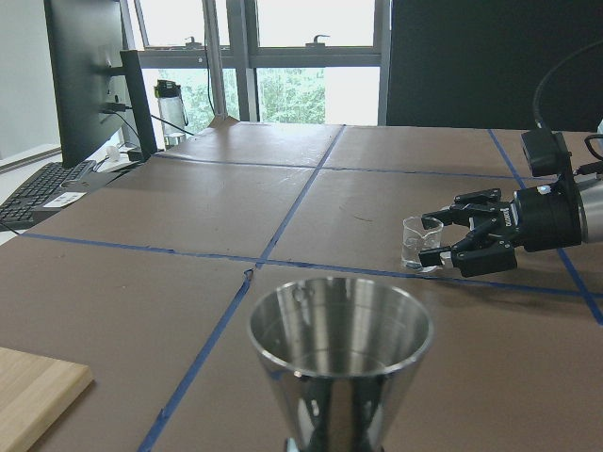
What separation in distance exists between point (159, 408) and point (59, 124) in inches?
25.98

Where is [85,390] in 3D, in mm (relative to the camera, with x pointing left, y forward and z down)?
(197, 397, 147)

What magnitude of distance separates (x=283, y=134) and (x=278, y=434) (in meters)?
0.965

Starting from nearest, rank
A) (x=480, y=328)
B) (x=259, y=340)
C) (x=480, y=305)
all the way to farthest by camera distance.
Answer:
(x=259, y=340) < (x=480, y=328) < (x=480, y=305)

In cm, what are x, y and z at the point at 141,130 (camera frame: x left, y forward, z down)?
(40.3, 110.1, -24.7)

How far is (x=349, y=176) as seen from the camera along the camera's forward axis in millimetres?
896

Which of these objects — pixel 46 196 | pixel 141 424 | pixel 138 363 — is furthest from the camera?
pixel 46 196

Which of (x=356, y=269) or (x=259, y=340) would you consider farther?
(x=356, y=269)

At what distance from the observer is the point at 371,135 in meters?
1.183

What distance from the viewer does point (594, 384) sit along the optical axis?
38.9cm

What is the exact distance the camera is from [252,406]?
378 mm

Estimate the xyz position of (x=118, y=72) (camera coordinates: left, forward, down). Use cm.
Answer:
(44.0, 104.8, -37.5)

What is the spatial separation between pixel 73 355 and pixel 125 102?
33.74 inches

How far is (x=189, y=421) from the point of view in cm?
36.6

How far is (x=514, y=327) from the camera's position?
1.515 ft

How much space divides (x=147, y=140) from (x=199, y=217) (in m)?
0.489

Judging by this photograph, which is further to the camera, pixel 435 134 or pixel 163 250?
pixel 435 134

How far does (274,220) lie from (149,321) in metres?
0.286

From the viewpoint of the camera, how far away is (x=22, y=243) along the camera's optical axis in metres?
0.662

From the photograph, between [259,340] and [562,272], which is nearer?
[259,340]

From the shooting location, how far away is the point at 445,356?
1.399 ft

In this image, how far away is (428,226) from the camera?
1.895 feet

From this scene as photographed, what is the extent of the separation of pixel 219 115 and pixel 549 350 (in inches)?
44.03
